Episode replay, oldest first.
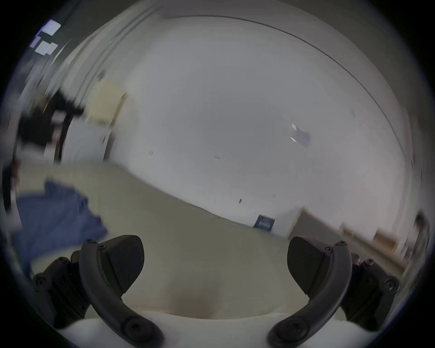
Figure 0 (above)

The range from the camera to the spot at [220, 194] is 113cm.
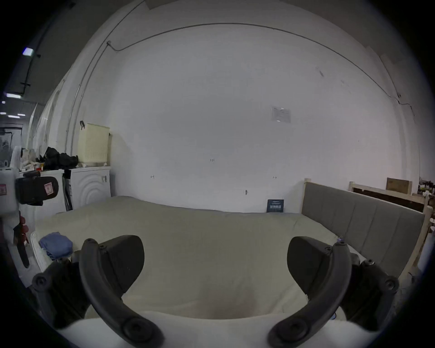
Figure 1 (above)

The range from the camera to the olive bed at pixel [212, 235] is 71cm.
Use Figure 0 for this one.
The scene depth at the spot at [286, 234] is 107cm.
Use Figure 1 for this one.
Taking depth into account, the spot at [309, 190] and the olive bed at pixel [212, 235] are 93cm apart.
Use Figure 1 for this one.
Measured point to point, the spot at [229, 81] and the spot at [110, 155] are 172cm apart.
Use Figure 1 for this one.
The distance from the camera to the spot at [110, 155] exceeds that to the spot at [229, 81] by 18cm.
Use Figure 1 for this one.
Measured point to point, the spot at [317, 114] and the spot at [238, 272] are 165cm apart.
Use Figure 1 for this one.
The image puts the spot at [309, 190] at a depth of 97cm.
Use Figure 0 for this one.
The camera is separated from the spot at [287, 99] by 101cm.
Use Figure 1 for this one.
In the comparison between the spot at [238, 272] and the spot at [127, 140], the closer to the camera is the spot at [238, 272].
